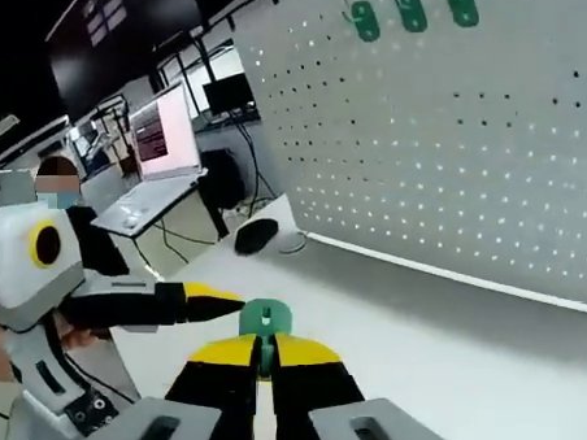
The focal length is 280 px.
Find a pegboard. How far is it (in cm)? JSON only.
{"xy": [481, 143], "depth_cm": 19.4}
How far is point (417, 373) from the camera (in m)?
0.208
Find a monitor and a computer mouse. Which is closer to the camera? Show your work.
Monitor: pixel (229, 94), depth ≈ 270.2 cm
Computer mouse: pixel (252, 238), depth ≈ 53.1 cm
Comparison: 53.1 < 270.2
Answer: computer mouse
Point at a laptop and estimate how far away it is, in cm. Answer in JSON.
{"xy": [172, 171], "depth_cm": 74.4}
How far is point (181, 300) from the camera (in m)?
0.174
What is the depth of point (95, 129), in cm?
444.6
